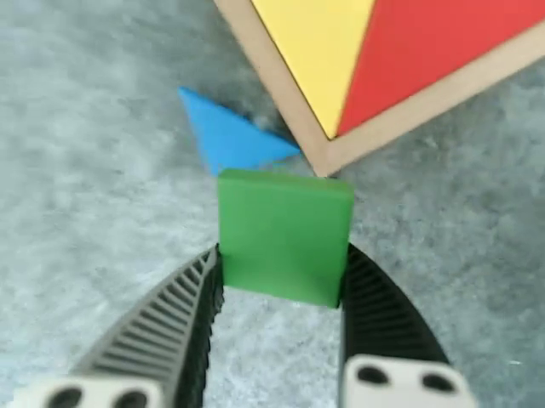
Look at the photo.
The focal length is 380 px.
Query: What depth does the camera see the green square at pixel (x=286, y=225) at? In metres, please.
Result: 0.109
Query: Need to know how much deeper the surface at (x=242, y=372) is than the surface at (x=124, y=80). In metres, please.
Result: 0.042
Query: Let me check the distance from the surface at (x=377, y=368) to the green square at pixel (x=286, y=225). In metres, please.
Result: 0.046
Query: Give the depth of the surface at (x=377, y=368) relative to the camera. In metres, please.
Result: 0.074
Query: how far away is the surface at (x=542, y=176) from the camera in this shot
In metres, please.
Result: 0.150
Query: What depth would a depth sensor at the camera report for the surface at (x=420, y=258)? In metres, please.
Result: 0.165
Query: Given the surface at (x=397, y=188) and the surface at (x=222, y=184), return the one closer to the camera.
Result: surface at (x=222, y=184)
